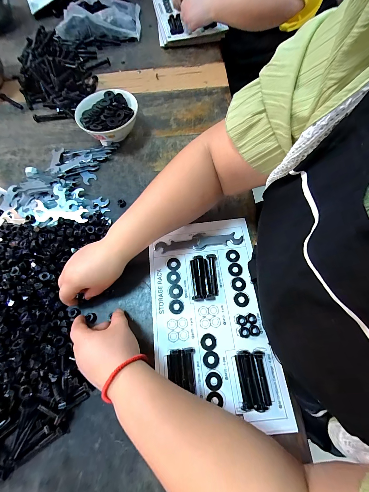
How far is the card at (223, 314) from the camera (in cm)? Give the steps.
Edges: (215, 221), (268, 435)
Real size ≈ 36.8 cm
Apparent size = sqrt((268 - 215)^2 + (435 - 221)^2) = 220 px
Focal length ≈ 210 px
Distance from the camera = focal length * real size / apparent size = 210 * 36.8 / 220 = 35.1 cm
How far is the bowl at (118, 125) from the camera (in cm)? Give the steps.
Edges: (74, 112), (137, 112)
Real size ≈ 14.9 cm
Apparent size = 137 - 74 = 63 px
Distance from the camera = focal length * real size / apparent size = 210 * 14.9 / 63 = 49.7 cm
